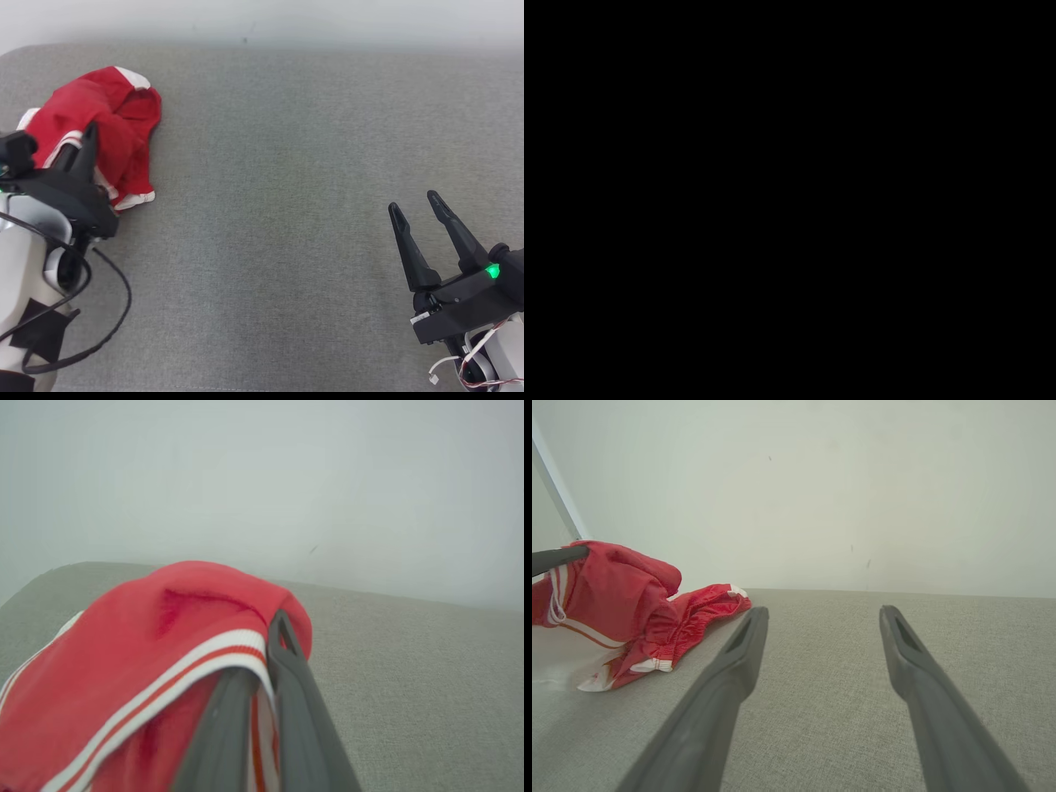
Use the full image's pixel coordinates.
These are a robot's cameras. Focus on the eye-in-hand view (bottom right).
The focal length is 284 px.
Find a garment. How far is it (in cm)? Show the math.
Pixel: (610, 608)
Edge pixels: (573, 561), (660, 671)
Size in the image = √((660 - 573)² + (671 - 561)²) = 140 px
True size ≈ 14.3 cm
Distance from the camera = focal length · true size / size in the image = 284 · 14.3 / 140 = 29.0 cm
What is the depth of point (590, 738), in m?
0.28
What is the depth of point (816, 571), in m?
0.64
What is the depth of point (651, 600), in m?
0.33
